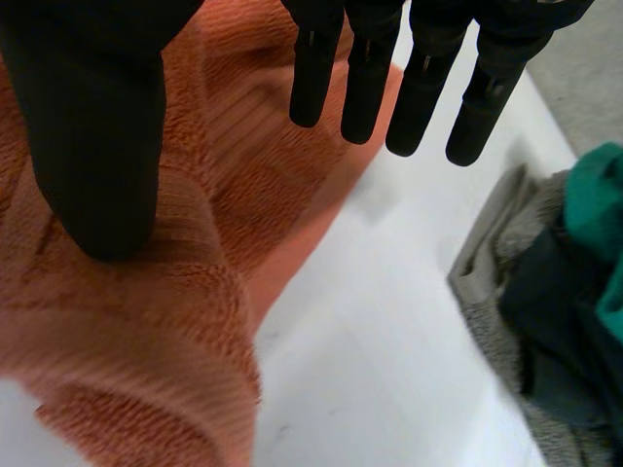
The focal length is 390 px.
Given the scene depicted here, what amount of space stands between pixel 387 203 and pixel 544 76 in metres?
0.470

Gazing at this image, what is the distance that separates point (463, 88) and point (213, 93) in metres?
0.275

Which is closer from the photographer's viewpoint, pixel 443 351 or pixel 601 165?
pixel 443 351

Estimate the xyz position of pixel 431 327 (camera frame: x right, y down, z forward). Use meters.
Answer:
(0.068, 0.053, 0.210)

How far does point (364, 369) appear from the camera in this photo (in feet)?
0.561

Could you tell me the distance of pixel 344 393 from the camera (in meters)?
0.160

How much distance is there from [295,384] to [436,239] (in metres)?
0.137

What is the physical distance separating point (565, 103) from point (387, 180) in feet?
1.522

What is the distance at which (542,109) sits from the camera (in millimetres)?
528

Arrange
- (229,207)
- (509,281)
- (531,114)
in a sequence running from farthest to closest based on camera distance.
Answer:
(531,114), (509,281), (229,207)

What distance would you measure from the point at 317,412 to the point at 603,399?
15.2 centimetres

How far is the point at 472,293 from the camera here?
0.726ft

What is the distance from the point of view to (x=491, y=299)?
22.3cm

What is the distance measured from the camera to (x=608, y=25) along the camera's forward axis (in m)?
0.475

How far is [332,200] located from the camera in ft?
0.627

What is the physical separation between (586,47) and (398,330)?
525 millimetres

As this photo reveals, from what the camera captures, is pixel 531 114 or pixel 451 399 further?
pixel 531 114

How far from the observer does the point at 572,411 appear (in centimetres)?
20.2

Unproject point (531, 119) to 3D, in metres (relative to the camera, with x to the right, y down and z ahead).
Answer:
(0.276, -0.138, 0.471)

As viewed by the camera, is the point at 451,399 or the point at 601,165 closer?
the point at 451,399

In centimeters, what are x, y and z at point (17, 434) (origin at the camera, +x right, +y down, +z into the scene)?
(-7.3, 5.1, 9.5)

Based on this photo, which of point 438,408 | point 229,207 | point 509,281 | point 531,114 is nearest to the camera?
point 229,207

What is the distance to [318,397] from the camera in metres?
0.152
